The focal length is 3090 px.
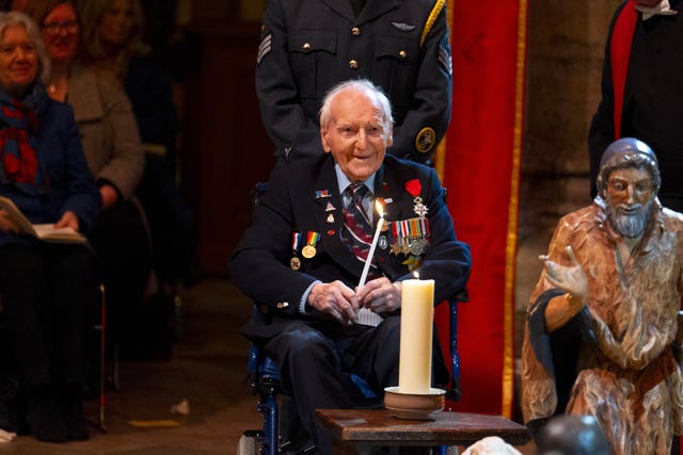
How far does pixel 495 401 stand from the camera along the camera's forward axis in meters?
11.9

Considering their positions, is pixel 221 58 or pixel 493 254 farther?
pixel 221 58

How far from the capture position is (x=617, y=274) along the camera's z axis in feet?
24.8

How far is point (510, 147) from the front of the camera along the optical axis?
11.8m

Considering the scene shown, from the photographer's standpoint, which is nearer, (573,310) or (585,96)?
(573,310)

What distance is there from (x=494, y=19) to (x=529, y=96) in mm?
864

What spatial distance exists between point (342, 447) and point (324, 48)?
2.85 metres

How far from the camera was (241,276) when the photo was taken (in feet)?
28.9

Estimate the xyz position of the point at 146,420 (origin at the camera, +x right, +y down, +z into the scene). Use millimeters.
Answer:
(-783, 776, 12422)

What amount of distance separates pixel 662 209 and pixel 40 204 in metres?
4.87

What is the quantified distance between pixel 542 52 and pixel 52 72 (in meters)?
2.47

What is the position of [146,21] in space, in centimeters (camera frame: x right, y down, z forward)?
(-127, -134, 2012)

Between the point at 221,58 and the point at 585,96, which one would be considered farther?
the point at 221,58

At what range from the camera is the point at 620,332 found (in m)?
7.52

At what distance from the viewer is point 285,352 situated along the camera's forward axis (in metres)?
8.29

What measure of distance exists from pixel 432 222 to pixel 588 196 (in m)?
3.59

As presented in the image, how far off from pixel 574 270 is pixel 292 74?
2.97 m

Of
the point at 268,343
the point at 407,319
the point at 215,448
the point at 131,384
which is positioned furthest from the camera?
the point at 131,384

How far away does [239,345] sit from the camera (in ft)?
55.7

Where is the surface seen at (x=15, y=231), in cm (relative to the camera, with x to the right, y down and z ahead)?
(-124, 2, 1178)

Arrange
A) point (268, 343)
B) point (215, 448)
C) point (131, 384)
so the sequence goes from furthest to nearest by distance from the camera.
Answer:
point (131, 384) > point (215, 448) > point (268, 343)

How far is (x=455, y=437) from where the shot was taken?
6.77m

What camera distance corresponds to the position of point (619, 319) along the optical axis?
297 inches
